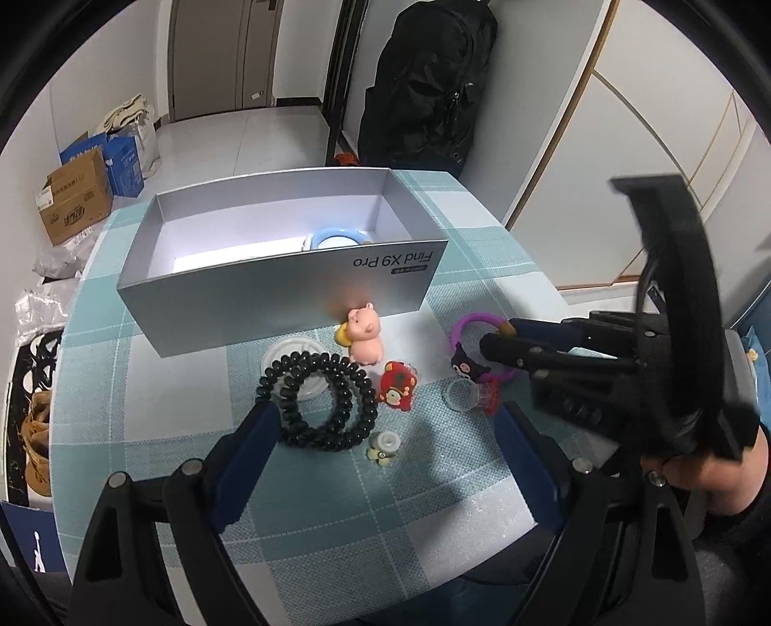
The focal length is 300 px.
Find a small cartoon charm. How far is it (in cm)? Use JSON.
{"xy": [397, 383], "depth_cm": 15.5}
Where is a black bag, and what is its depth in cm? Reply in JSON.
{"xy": [421, 105], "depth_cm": 39.4}
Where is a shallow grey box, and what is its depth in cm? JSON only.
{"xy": [215, 268], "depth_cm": 11.8}
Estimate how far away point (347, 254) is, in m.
0.14
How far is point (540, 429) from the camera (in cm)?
16.9
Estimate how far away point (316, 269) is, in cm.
14.4
